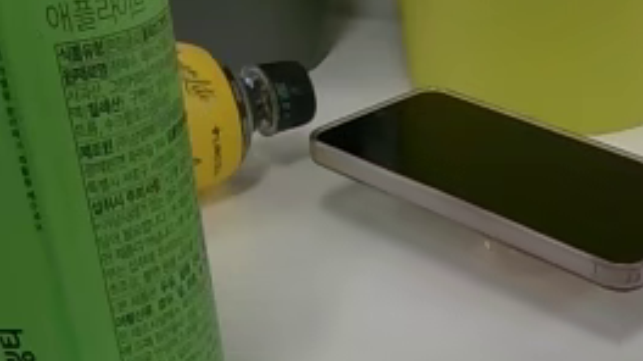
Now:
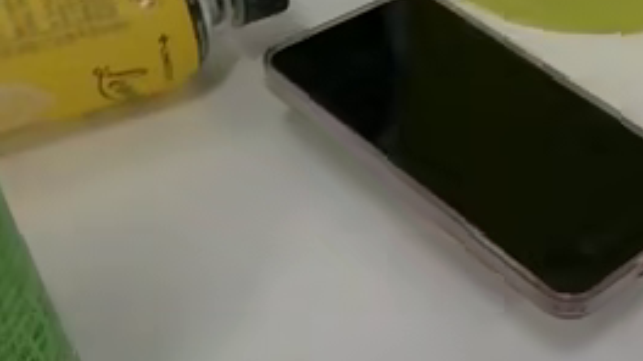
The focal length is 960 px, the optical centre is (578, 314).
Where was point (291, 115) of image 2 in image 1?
[324, 202]
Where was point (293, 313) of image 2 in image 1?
[363, 334]
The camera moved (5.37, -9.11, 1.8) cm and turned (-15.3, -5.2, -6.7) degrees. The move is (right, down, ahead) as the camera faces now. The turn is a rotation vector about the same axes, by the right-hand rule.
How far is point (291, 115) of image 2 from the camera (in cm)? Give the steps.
In image 1: (324, 202)
Lens distortion: small
Without the rotation = (324, 202) rotated by (15.3, 5.2, 6.7) degrees = (431, -94)
Disparity in y = -94 - 115 = -209 px
Pixels from centre = -94 - 314 = -408 px
Depth = (focal length * move down - pixels from centre * move ahead) / disparity = (960 * (-9.11) - (-408) * 1.8) / (-209) = (-8745.6 - (-734.4)) / (-209) = -8011.2 / (-209) = 38.3 cm
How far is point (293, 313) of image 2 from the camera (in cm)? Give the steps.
In image 1: (363, 334)
Lens distortion: small
Without the rotation = (363, 334) rotated by (15.3, 5.2, 6.7) degrees = (462, 54)
Disparity in y = 54 - 313 = -259 px
Pixels from centre = 54 - 314 = -260 px
Depth = (focal length * move down - pixels from centre * move ahead) / disparity = (960 * (-9.11) - (-260) * 1.8) / (-259) = (-8745.6 - (-468)) / (-259) = -8277.6 / (-259) = 32.0 cm
